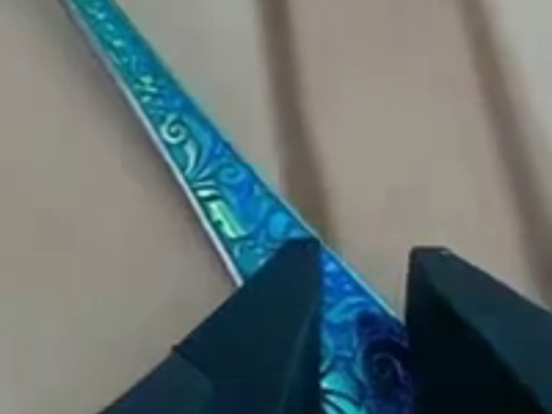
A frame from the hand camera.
Looking through the camera, the teal fork at (x=117, y=48) is about 11.4cm away.
Measured from the camera, the closer of point (x=73, y=371) and point (x=172, y=45) is point (x=73, y=371).
In this image, the depth of point (x=109, y=277) is roughly 10.6cm.
